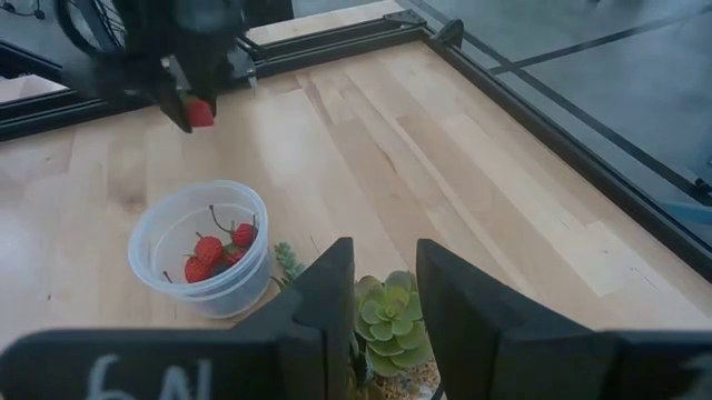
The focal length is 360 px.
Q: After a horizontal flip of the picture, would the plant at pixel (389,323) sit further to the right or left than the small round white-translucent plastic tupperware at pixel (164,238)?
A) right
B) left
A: B) left
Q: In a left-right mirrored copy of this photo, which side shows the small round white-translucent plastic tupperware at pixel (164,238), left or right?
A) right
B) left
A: A) right
